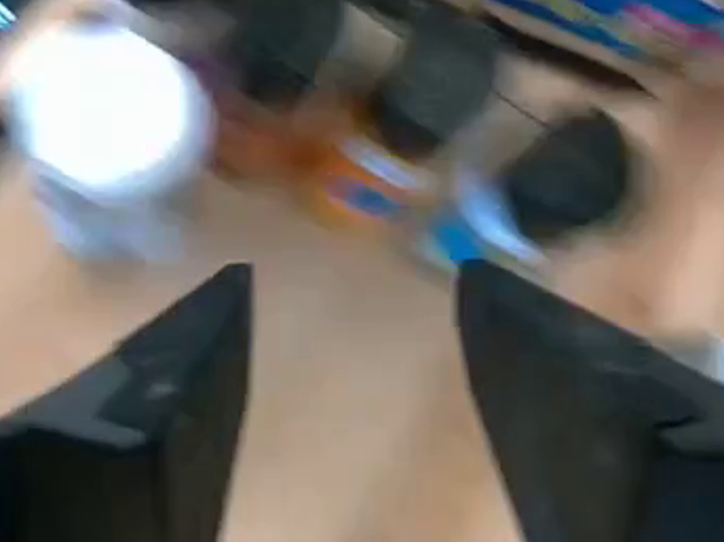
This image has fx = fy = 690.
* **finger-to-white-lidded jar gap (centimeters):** 10
